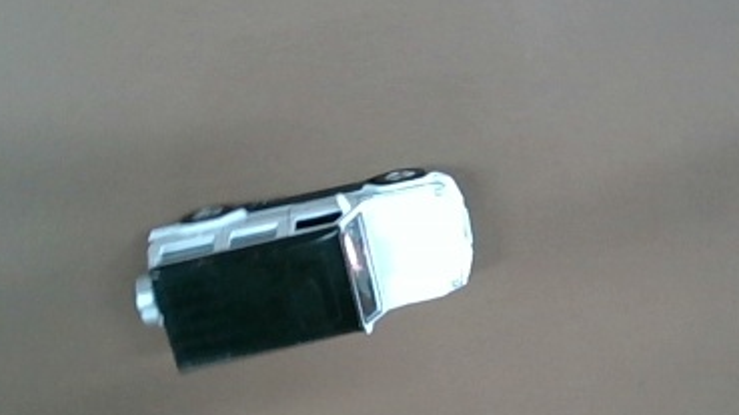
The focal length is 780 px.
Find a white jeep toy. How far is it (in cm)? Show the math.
Location: (311, 275)
Edge pixels: (137, 303), (471, 233)
Span in pixels = √((471 − 137)² + (303 − 233)²) = 341 px
Real span ≈ 13.2 cm
Distance from the camera = focal length × real span / span in pixels = 780 × 13.2 / 341 = 30.2 cm
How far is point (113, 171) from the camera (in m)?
0.314
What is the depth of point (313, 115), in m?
0.318
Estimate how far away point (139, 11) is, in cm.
29.9
